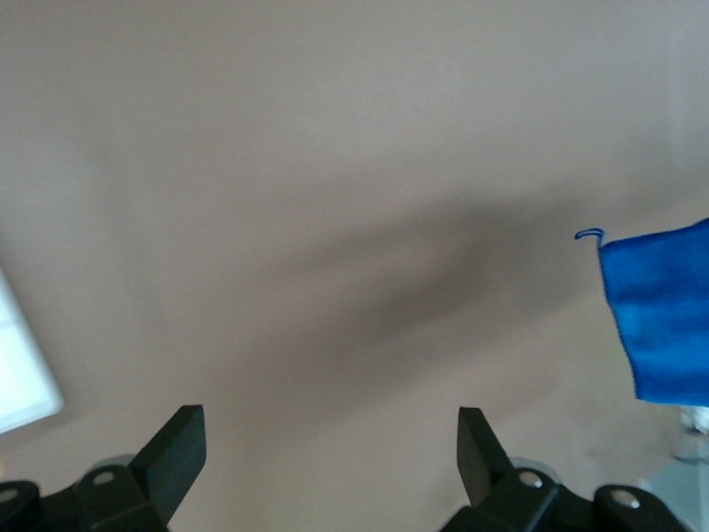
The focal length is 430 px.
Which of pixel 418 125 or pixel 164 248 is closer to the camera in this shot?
pixel 164 248

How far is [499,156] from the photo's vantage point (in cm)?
63.6

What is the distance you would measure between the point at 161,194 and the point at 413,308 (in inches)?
14.04

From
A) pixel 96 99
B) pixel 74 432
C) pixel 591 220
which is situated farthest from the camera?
pixel 591 220

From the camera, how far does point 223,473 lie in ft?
1.761

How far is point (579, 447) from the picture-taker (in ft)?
2.693

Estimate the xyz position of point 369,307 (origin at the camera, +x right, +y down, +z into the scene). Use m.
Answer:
(0.016, 0.050, 0.584)

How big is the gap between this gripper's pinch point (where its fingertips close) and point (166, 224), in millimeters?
378

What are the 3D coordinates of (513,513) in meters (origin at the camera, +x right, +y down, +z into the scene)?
(0.035, 0.054, 0.095)

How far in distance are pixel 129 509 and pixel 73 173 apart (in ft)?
1.416

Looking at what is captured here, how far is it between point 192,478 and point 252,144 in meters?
0.411

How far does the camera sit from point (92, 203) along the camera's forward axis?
435 mm

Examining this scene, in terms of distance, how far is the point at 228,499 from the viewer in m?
0.545

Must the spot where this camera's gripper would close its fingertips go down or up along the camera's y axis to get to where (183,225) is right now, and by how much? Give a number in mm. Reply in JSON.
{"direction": "up", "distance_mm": 112}

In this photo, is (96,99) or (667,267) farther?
(667,267)

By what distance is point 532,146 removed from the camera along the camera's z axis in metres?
0.660

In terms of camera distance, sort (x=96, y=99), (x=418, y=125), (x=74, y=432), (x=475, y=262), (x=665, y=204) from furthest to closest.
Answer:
(x=665, y=204)
(x=475, y=262)
(x=418, y=125)
(x=74, y=432)
(x=96, y=99)

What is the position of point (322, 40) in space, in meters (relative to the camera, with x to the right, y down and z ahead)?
(-0.041, -0.271, 0.503)

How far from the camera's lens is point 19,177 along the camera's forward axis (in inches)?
16.04

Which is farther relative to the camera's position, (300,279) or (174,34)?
(300,279)

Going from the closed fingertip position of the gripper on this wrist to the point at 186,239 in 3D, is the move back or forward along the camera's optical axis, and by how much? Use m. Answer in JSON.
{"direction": "forward", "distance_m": 0.312}

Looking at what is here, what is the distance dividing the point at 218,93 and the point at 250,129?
49 millimetres

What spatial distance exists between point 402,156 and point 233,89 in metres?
0.225

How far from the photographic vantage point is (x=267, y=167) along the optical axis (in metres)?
0.500

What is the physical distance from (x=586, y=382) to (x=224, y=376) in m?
0.657

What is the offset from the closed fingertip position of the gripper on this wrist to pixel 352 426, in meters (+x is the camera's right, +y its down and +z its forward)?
(0.003, 0.157, 0.440)

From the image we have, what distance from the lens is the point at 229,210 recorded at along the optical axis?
490 millimetres
